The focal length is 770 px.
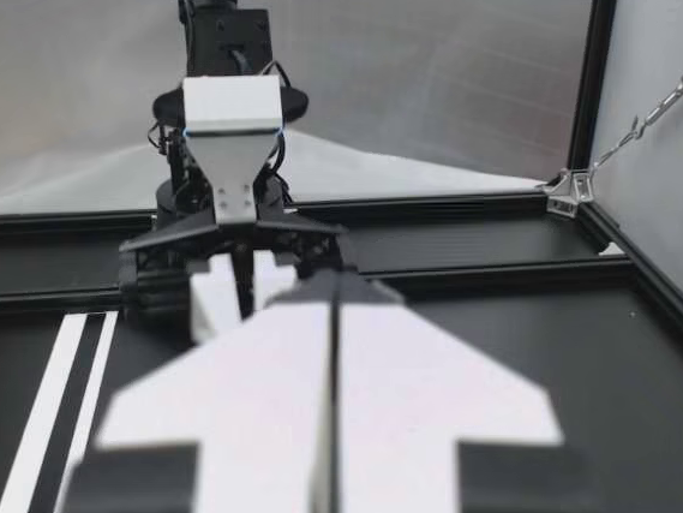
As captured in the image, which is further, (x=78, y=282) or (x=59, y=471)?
(x=78, y=282)

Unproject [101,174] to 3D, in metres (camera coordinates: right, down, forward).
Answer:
(-0.298, -0.101, 0.944)

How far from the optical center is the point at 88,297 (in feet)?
2.244

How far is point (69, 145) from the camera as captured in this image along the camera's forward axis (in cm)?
92.0

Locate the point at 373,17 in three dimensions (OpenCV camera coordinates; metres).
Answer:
(0.039, -0.287, 0.920)

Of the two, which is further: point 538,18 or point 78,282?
point 538,18

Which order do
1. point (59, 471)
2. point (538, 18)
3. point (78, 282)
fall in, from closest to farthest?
point (59, 471) → point (78, 282) → point (538, 18)

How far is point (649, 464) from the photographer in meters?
0.529

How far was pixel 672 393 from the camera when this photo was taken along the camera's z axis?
1.956 feet

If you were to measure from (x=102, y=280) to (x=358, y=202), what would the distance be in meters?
0.295

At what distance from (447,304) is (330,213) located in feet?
0.694

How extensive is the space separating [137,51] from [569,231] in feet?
1.743

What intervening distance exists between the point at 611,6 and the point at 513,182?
0.749 ft

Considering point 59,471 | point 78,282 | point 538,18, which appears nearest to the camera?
point 59,471

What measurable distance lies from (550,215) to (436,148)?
194mm

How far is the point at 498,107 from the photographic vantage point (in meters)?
0.964

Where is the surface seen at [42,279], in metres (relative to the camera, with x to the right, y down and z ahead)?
(-0.288, 0.022, 0.732)

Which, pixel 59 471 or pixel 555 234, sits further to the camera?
pixel 555 234

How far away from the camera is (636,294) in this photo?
0.723 meters

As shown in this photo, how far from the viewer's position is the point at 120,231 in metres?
0.819

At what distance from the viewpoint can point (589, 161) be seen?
0.949m

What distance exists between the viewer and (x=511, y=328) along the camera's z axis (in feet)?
2.192

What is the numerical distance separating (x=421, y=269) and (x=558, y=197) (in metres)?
0.251
